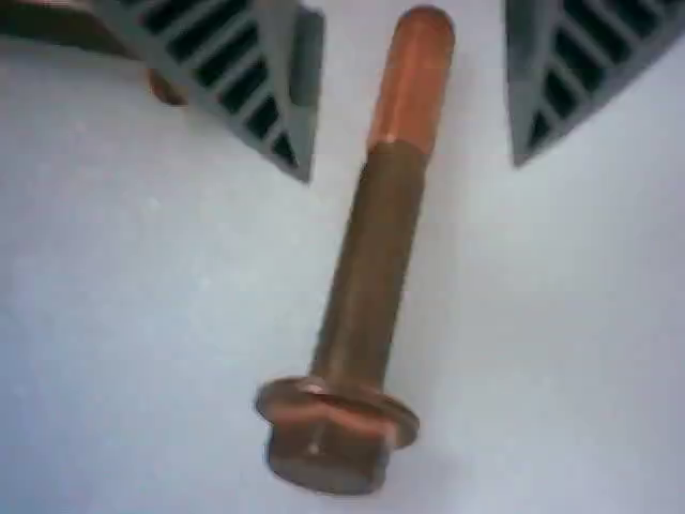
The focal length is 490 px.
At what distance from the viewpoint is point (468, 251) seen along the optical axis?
155mm

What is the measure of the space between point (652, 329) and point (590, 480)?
74 mm

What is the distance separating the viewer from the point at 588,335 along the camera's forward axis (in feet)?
0.55

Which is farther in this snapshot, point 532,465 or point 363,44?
point 532,465

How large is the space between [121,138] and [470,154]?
0.10 m

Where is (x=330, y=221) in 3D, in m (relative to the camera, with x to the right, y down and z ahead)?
(0.000, -0.009, 0.151)

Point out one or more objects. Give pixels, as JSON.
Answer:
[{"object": "copper-brown bolt", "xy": [359, 311]}]

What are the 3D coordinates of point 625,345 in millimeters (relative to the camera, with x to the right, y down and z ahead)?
(102, 33, 170)

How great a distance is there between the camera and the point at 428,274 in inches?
6.25

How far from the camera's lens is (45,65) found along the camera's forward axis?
13.1cm

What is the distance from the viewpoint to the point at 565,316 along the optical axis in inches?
6.49

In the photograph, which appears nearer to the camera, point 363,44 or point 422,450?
point 363,44

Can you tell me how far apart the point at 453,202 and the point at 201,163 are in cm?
7.6

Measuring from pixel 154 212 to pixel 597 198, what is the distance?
13.5 cm

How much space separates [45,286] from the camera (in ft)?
0.53

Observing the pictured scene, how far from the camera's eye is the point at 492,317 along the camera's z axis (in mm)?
165

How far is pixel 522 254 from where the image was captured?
6.11 inches
